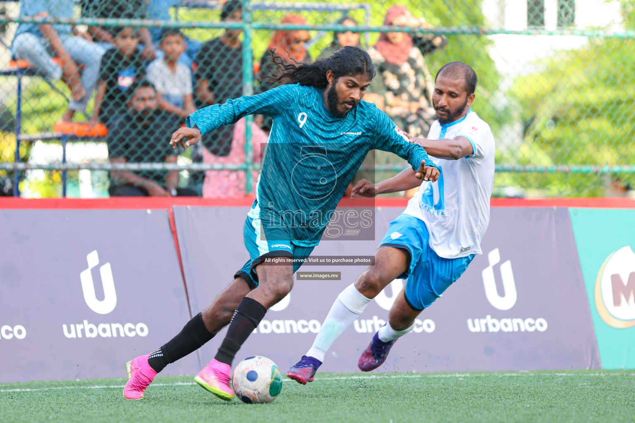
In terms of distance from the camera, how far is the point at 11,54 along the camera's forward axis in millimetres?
12609

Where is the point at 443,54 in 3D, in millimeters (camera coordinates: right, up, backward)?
(1653, 2060, -17516)

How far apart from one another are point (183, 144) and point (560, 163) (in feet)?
25.6

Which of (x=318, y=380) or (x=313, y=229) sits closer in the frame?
(x=313, y=229)

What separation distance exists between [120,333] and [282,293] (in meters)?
3.47

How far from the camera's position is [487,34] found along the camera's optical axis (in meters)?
12.7

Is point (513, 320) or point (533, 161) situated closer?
point (513, 320)

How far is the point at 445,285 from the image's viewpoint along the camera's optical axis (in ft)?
30.8

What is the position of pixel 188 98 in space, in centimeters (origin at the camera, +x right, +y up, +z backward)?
(-129, 113, -1334)

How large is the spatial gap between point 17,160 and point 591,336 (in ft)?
19.1

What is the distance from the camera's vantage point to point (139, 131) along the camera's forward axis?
12812 mm

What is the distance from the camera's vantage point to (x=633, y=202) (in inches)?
505

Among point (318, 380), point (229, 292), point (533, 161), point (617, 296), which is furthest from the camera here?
point (533, 161)

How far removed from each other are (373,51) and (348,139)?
17.6 ft

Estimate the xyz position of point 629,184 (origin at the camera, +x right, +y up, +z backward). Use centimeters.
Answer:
(457, 40, -1952)

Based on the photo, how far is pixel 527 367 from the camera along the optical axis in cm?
1153

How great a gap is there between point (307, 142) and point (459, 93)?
52.8 inches

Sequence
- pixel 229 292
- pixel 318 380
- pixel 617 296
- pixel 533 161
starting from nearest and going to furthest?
pixel 229 292 < pixel 318 380 < pixel 617 296 < pixel 533 161

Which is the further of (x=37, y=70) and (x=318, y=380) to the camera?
(x=37, y=70)

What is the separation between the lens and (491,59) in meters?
15.3

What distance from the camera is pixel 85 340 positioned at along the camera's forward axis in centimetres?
1067

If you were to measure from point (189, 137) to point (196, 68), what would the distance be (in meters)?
6.30

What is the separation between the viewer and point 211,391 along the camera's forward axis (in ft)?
23.3
